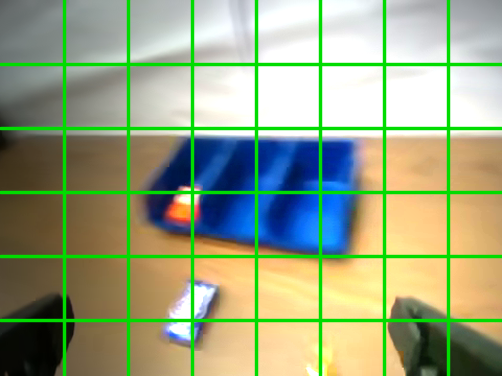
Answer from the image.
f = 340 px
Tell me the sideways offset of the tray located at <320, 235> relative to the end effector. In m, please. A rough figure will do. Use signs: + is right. 0.11
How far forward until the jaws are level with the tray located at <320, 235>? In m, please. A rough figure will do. 0.31
